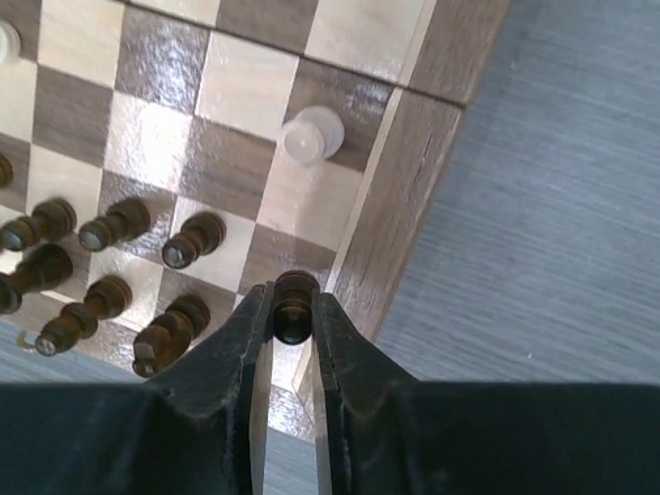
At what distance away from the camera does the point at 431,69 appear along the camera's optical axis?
15.5 centimetres

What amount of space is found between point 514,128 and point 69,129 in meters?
0.159

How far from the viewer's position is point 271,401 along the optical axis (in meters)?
0.206

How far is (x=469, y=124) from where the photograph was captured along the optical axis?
0.183m

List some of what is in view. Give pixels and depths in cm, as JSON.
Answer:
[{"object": "dark pawn", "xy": [296, 310], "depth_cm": 13.8}, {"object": "pale pawn", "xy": [311, 136], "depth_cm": 13.7}]

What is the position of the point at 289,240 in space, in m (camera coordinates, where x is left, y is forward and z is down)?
(0.015, 0.181, -0.002)

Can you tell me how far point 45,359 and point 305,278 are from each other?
17.2 cm

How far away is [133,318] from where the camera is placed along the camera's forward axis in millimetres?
204

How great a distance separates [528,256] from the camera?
195 mm

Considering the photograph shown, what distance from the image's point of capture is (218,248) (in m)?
0.187

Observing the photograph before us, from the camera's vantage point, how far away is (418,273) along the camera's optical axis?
0.204m

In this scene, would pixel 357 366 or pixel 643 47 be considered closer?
pixel 357 366

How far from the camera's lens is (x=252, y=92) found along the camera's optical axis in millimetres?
166

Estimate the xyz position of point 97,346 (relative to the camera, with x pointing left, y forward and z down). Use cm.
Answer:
(9.9, 21.3, 4.2)

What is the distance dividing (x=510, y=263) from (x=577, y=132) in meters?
0.052

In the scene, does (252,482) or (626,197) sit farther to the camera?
(626,197)

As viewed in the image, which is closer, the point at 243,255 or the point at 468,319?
the point at 243,255

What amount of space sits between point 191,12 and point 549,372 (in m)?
0.188
